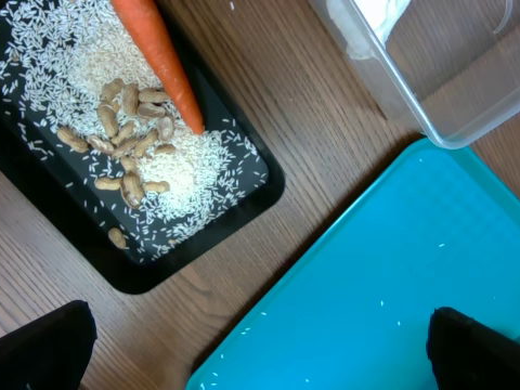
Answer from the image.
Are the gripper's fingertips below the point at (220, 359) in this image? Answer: No
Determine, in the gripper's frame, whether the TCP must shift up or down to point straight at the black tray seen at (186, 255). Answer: Down
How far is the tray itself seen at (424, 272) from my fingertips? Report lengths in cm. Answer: ~35 cm
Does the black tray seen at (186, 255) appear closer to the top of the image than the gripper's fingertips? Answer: Yes
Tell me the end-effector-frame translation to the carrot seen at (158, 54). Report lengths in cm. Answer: Left 8 cm, up 5 cm and forward 23 cm
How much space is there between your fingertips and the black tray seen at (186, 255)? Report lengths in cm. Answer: ~27 cm
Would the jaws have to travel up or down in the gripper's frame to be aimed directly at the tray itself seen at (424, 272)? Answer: Down
